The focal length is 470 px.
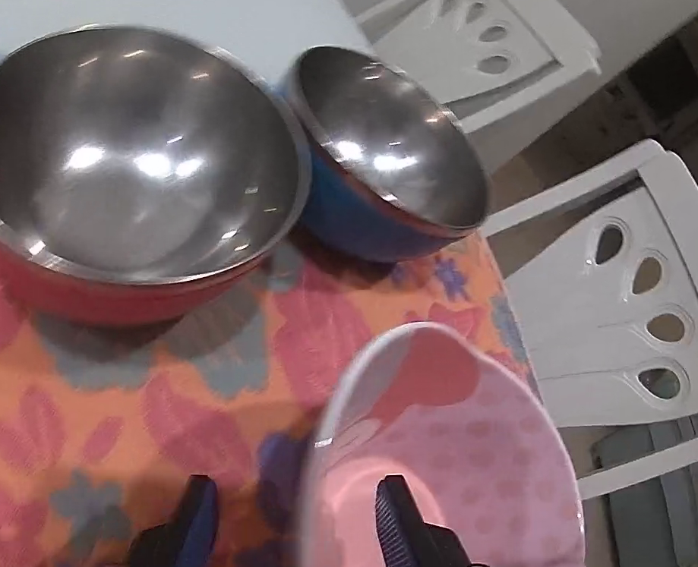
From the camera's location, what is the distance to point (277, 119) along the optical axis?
0.17 meters

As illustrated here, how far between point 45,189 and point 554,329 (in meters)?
0.53

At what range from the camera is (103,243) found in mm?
164

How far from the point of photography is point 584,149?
3.96 metres

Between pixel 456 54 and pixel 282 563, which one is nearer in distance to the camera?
pixel 282 563

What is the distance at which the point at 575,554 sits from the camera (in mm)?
156

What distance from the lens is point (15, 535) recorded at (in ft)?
0.34

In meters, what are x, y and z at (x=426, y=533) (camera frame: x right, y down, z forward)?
(0.018, 0.052, 0.088)

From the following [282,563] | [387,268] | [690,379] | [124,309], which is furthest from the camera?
[690,379]

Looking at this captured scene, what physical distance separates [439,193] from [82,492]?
0.22 meters

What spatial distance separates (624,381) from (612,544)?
1713mm

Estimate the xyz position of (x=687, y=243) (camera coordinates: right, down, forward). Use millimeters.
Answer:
(397, -67, 442)

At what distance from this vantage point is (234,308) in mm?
192

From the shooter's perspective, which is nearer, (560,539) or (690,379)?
(560,539)

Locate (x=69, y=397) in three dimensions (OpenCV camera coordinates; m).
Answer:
(-0.096, 0.036, 0.136)

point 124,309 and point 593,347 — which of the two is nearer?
point 124,309

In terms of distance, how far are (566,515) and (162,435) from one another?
0.17 metres

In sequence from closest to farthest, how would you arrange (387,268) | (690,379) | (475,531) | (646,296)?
(475,531) < (387,268) < (690,379) < (646,296)

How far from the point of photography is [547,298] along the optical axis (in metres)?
0.54

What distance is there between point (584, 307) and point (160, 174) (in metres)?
0.50

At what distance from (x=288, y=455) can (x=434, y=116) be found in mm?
200

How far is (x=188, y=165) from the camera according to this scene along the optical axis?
173 millimetres

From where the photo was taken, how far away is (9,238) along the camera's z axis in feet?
0.31
